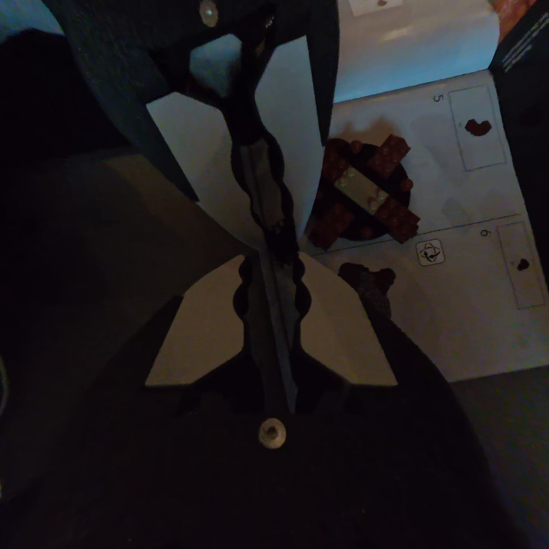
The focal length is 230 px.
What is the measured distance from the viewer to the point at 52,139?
0.161 metres

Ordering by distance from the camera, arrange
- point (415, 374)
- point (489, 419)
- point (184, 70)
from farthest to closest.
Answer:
1. point (489, 419)
2. point (184, 70)
3. point (415, 374)

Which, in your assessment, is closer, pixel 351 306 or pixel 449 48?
pixel 351 306

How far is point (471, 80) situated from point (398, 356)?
0.202 metres

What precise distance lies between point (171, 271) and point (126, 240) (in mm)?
39

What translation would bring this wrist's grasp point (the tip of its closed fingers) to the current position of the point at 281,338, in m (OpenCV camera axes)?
(0.006, 0.053, 0.010)

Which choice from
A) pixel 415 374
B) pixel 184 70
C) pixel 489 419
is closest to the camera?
pixel 415 374

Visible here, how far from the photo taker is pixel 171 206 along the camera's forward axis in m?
0.161

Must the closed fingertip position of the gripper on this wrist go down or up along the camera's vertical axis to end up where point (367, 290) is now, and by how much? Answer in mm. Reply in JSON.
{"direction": "down", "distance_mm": 21}

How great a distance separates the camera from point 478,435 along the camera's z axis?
0.476ft

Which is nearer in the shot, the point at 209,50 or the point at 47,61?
the point at 209,50

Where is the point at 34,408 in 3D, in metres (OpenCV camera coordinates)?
(-0.164, 0.092, 0.157)

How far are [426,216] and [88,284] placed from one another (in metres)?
0.236

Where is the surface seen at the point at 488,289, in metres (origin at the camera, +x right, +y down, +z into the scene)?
(0.138, 0.010, 0.149)

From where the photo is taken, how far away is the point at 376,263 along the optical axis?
15.3cm

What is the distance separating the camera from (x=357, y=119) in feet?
0.520

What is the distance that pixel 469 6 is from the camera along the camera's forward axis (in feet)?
0.483

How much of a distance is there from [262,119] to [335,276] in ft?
0.248

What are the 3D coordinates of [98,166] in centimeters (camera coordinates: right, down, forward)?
(-12.6, -7.8, 16.5)

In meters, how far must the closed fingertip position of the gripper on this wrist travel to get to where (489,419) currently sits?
0.170

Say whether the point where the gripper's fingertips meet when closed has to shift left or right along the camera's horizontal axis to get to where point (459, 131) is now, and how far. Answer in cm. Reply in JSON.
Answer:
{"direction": "right", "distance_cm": 12.5}

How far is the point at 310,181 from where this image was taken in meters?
0.123

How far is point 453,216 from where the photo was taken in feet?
0.499

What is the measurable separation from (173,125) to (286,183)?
0.180 feet

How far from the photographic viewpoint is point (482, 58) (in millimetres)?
151
